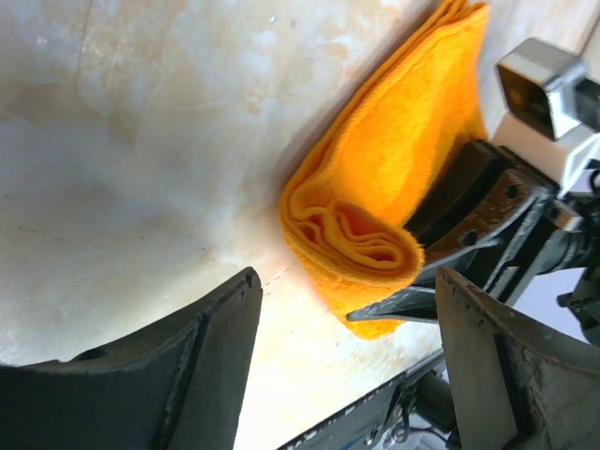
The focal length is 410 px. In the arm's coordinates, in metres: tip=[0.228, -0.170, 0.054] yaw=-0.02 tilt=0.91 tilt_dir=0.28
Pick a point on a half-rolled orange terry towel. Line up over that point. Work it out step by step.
Half-rolled orange terry towel: at (368, 171)
Spot straight below the gripper: (289, 244)
Offset right in the image ~ 0.058 m
Offset up in the image ~ 0.007 m
Image right, in the arm's axes = (cos(yaw), sin(yaw)) = (cos(-0.02), sin(-0.02)) = (1.000, -0.020)
Image up, in the arm's axes = (-sin(yaw), cos(yaw)) = (0.020, 1.000)
Move = offset right * image right + offset up * image up = 0.058 * (1.000, -0.020) + 0.007 * (0.020, 1.000) = (0.058, 0.006) m
Goal = tip + move = (0.228, -0.170) + (0.058, 0.006) = (0.286, -0.164) m
Distance to move = sqrt(0.058**2 + 0.006**2) = 0.058 m
Lined up to begin with (within 0.02 m)? 0.058 >= 0.02, so no
